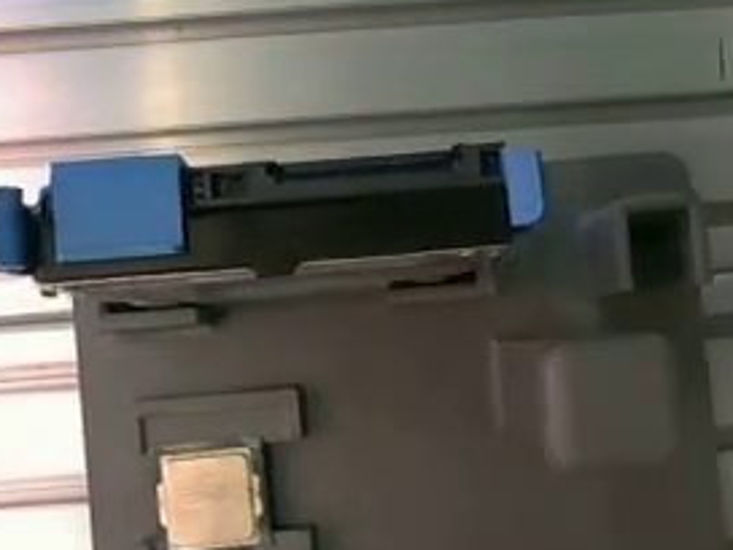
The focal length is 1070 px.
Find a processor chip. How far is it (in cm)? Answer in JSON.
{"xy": [214, 489], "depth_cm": 35.4}
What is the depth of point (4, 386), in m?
0.375
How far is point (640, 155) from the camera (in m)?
0.377
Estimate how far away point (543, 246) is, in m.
0.373
